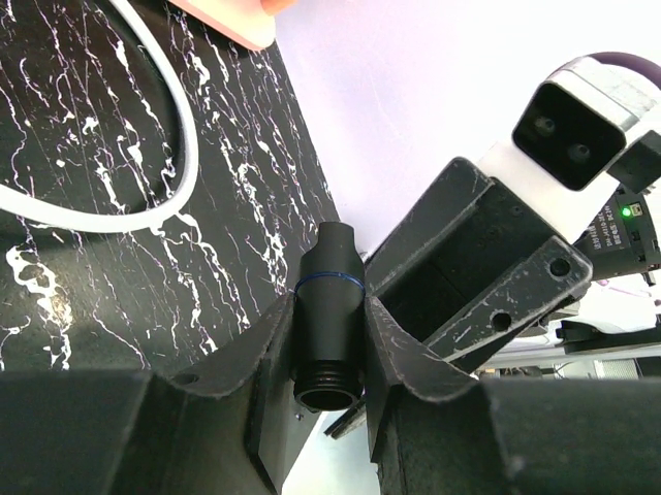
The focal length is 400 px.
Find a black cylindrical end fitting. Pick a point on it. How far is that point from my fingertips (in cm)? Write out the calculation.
Where the fingertips would meet: at (326, 303), depth: about 14.9 cm
Black cylindrical end fitting: at (328, 308), depth: about 12.8 cm
Ahead = object depth - fingertip depth = 12.8 - 14.9 = -2.1 cm
Right of the fingertips: about 0.1 cm
Down from the fingertips: about -0.1 cm
Distance = sqrt(ahead^2 + right^2 + down^2) = sqrt((-2.1)^2 + 0.1^2 + (-0.1)^2) = 2.1 cm
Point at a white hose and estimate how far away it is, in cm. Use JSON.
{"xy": [35, 210], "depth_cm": 25.9}
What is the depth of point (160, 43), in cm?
47.0
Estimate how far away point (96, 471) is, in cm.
2.9
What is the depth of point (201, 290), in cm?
44.5
